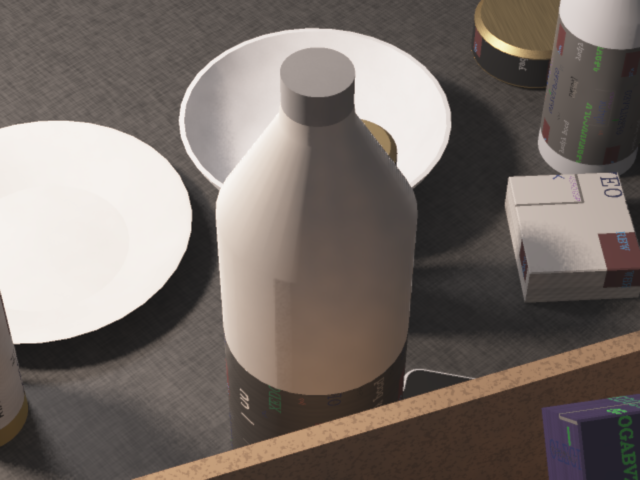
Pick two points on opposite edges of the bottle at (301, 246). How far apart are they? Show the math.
Real size: about 8.5 cm
Endpoints: (219, 252), (415, 239)
Size in the image = sqrt((415 - 219)^2 + (252 - 239)^2) = 196 px
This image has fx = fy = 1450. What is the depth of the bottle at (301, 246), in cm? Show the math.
Depth = focal length * real size / size in the image = 1450 * 8.5 / 196 = 62.9 cm
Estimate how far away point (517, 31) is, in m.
1.02
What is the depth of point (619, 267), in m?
0.88
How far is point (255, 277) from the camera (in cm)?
61.4
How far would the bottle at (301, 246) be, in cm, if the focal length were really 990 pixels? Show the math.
Depth = focal length * real size / size in the image = 990 * 8.5 / 196 = 42.9 cm
